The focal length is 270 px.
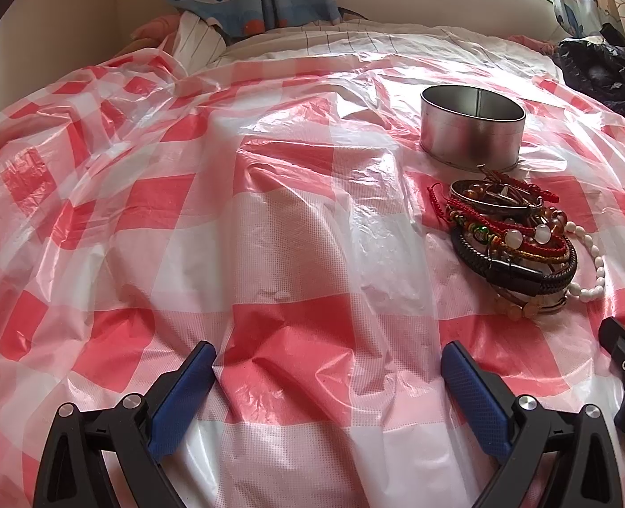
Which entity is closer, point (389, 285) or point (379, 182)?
point (389, 285)

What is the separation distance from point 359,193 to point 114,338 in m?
0.165

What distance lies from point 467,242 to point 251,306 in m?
0.112

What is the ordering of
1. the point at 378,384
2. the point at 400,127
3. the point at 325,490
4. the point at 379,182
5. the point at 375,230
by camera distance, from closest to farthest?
the point at 325,490 → the point at 378,384 → the point at 375,230 → the point at 379,182 → the point at 400,127

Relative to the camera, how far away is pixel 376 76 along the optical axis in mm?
318

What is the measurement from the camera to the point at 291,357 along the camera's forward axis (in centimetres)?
9.7

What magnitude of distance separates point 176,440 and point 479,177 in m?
0.245

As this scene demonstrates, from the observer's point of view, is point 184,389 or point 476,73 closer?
point 184,389

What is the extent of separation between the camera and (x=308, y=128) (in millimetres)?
194

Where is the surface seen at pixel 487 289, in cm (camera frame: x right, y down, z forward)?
(8.9, 1.7, 11.8)

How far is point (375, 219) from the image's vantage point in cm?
14.0

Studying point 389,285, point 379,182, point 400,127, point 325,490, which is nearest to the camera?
point 325,490

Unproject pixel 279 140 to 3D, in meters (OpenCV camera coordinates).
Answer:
(-0.022, -0.075, 0.170)

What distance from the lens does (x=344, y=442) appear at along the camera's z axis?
75 mm

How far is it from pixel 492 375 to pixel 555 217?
11.4 centimetres

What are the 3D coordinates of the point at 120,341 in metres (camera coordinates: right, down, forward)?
(-0.106, 0.046, 0.118)

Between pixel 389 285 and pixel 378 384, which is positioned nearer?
pixel 378 384

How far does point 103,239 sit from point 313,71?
1.313ft

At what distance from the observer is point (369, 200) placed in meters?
0.151

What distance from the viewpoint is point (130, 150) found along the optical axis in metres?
0.245

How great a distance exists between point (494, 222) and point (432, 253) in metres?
0.040

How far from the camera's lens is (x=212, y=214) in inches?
6.14

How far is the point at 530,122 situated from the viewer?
22.9 cm
